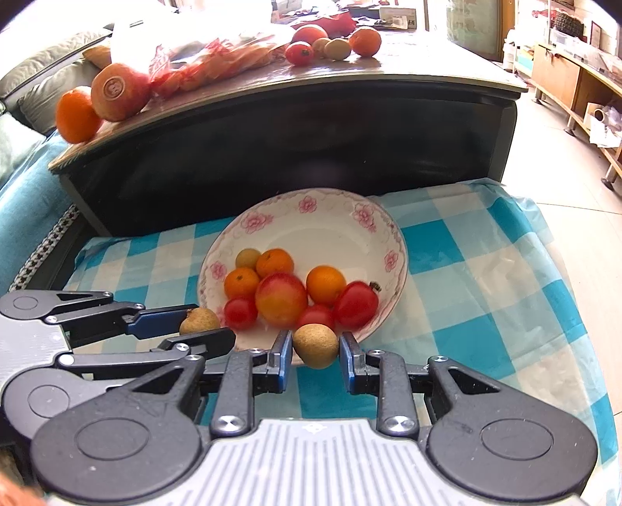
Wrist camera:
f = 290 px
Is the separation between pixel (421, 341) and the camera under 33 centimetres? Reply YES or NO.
YES
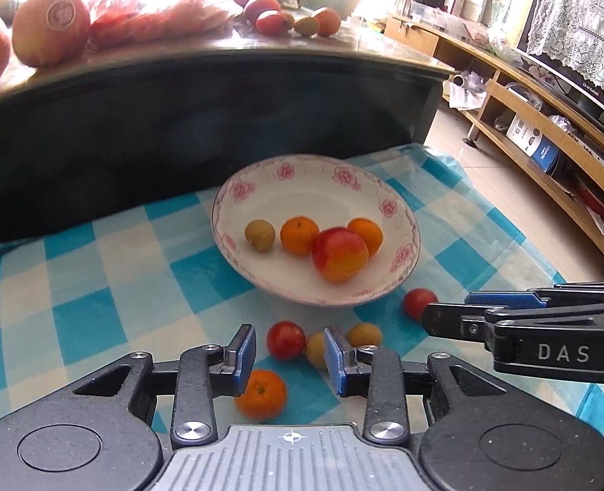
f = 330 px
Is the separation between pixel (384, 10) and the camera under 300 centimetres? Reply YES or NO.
YES
